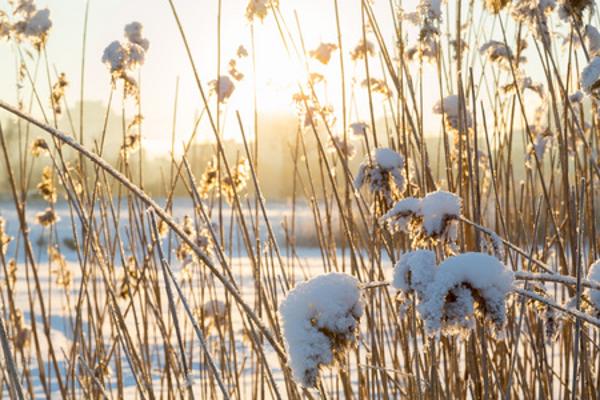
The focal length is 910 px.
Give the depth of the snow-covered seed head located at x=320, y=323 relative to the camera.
1.33 metres
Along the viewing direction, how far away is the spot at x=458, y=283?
1.30 metres
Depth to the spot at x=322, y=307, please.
1.34 metres
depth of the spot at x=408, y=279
1.35 metres
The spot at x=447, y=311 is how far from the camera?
1.30 metres
